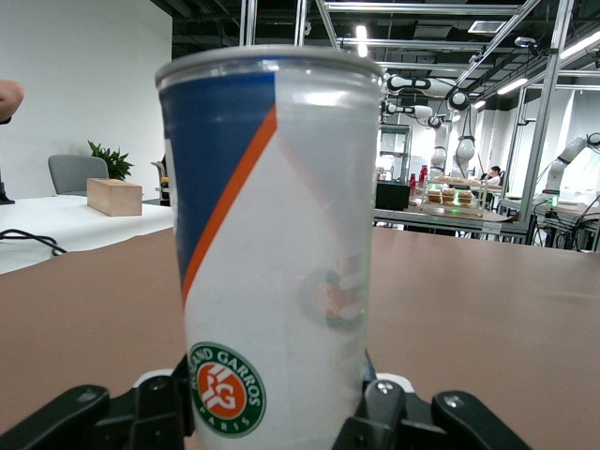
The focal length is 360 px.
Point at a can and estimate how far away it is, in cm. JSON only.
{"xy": [272, 126], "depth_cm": 8.7}
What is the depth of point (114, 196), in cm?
107.7
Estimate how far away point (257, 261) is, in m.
0.095
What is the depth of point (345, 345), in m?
0.107
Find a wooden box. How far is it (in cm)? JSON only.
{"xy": [115, 197], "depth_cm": 108.0}
